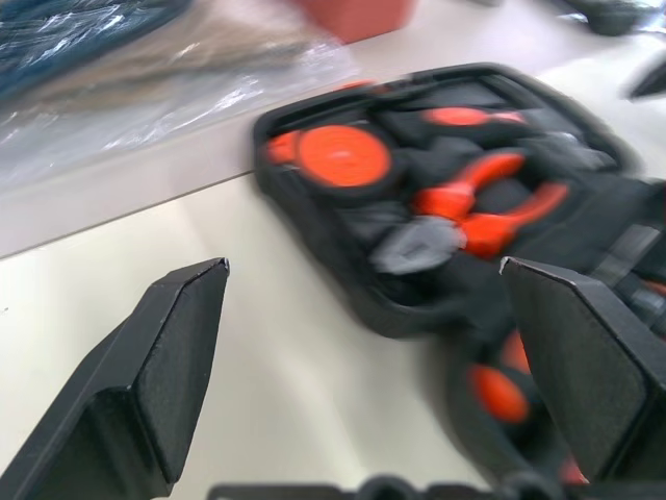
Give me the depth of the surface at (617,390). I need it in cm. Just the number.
6.5
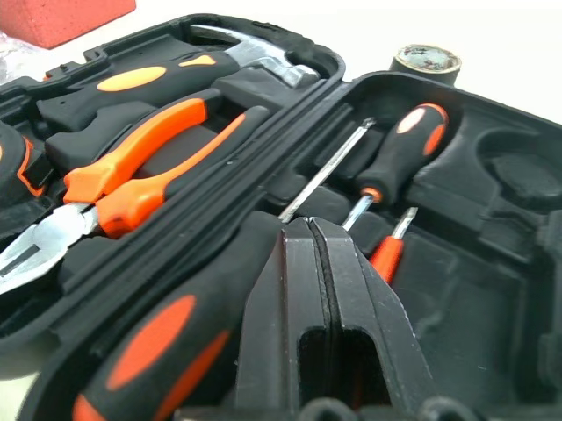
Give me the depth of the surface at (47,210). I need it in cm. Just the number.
14.4
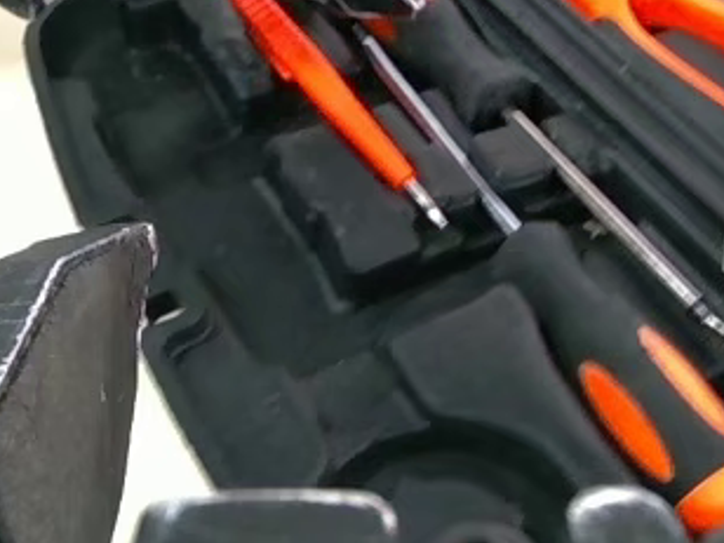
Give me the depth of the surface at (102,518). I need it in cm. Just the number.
7.9
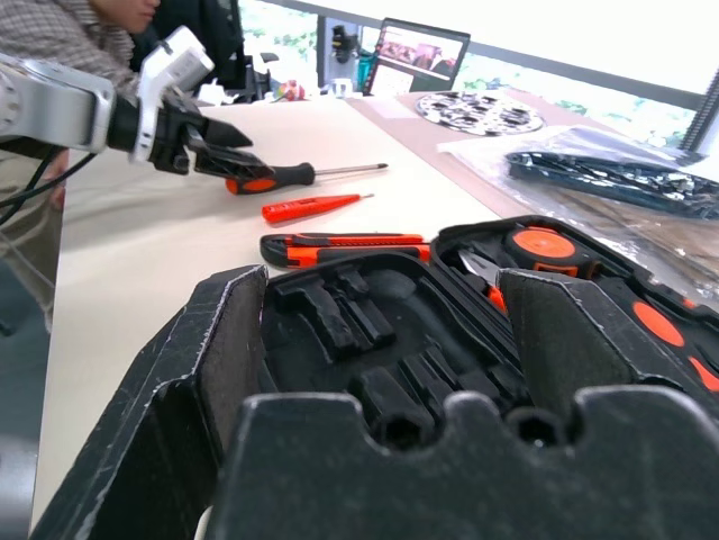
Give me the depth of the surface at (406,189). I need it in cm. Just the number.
48.3
